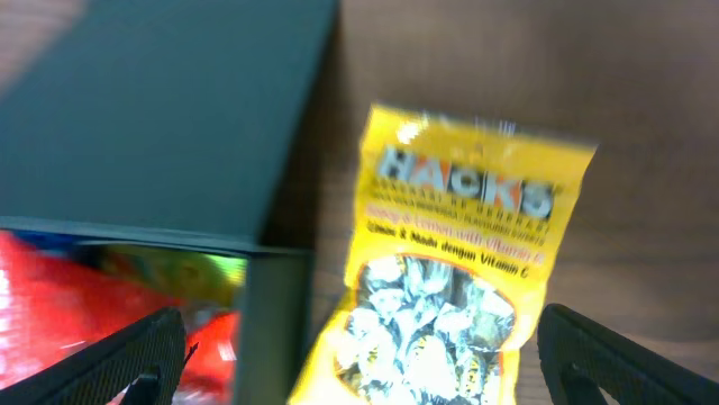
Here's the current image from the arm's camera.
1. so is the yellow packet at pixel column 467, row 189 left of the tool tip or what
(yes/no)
No
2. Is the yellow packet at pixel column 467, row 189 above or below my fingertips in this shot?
Above
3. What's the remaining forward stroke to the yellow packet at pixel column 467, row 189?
9.1 cm
